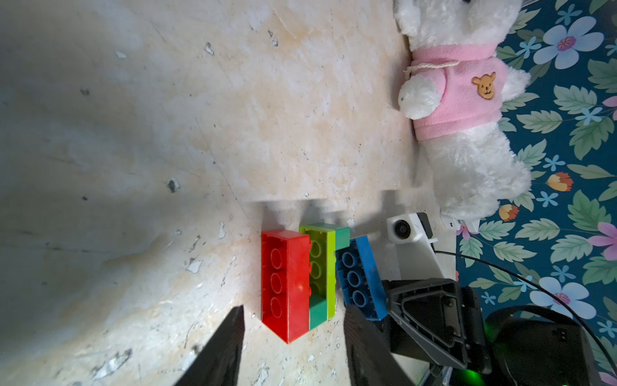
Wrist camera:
### Between the surface at [385, 26] and the surface at [210, 178], what's the distance? Reply in plain English.
My estimate is 29.4 centimeters.

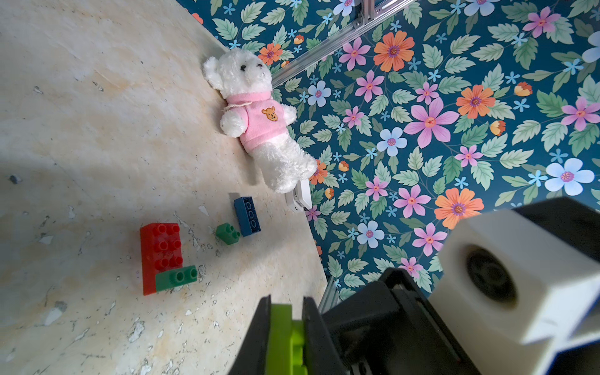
### Between the surface at [153, 181] and the surface at [213, 64], what's the distance? Reply in plain English.
My estimate is 29.2 centimeters.

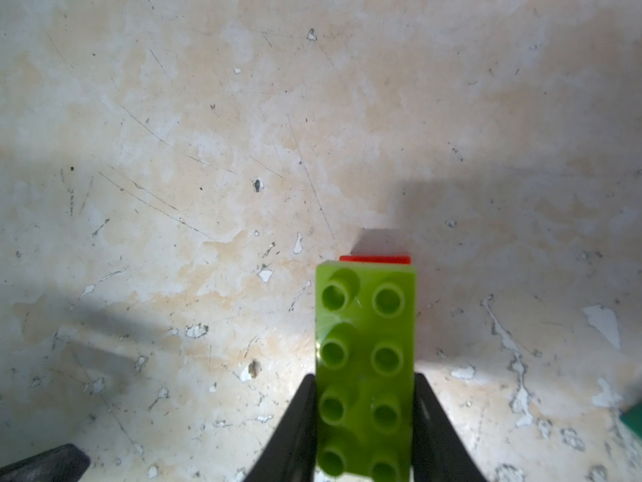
### Between the surface at [585, 415] and the surface at [277, 450], what's the distance? Reply in plain English.
My estimate is 13.1 centimeters.

